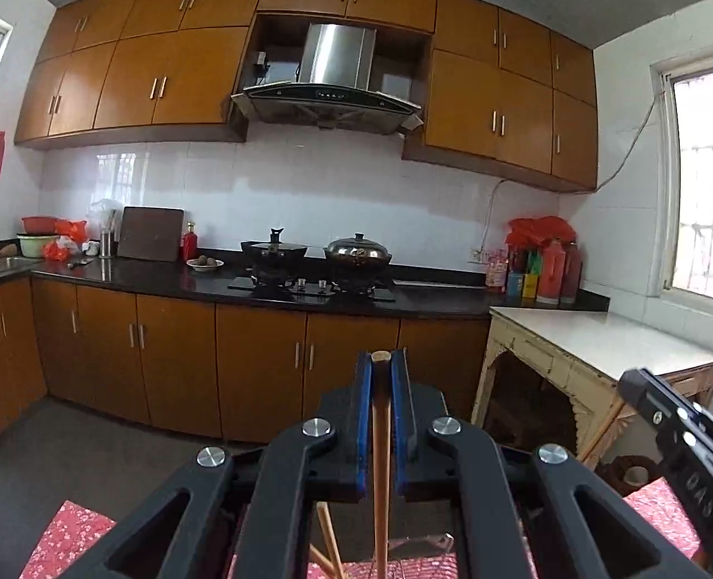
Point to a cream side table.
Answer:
(600, 352)

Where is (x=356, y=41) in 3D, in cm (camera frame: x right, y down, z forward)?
(-2.4, -118.9, 133.7)

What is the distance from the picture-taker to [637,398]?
122 millimetres

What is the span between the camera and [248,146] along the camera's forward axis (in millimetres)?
1679

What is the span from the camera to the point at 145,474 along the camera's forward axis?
3.473ft

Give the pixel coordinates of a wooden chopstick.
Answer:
[381,496]

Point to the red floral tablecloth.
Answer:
[60, 546]

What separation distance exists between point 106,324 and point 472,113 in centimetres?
195.1

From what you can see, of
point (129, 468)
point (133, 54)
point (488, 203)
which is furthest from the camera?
point (488, 203)

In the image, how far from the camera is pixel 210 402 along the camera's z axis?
1.351m

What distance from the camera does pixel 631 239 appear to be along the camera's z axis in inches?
51.74

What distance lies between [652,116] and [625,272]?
84.9cm

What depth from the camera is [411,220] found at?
6.068 ft

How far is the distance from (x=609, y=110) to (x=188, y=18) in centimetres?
236.6

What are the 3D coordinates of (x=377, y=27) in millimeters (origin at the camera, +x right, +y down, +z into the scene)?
(77, -1280, 1320)

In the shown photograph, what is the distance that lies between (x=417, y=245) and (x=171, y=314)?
1316mm

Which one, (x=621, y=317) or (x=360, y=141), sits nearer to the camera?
(x=621, y=317)

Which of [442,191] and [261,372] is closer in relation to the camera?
[261,372]

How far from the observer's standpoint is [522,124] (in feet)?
4.735

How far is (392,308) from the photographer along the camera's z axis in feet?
4.439
